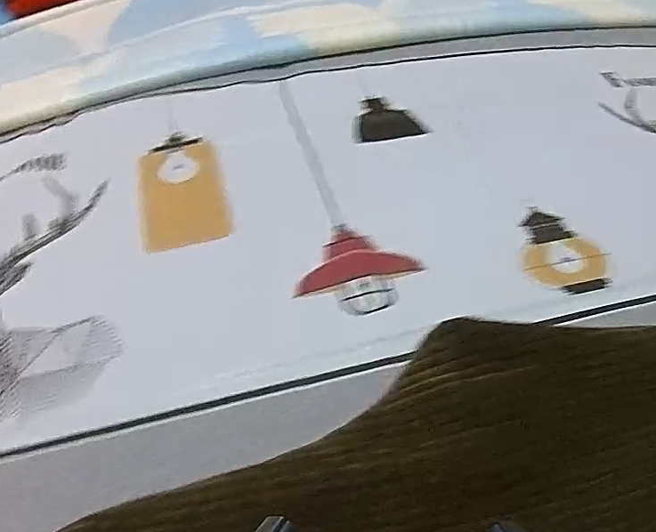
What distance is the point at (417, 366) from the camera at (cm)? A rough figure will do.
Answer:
about 32 cm
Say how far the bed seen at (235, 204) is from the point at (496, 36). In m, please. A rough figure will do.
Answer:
about 0.35 m
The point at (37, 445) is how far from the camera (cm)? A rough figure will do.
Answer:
about 33 cm
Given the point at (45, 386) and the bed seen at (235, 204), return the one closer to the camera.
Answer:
the point at (45, 386)
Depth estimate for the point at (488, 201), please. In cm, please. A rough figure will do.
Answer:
about 45 cm
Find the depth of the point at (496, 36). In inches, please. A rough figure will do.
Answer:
about 25 in
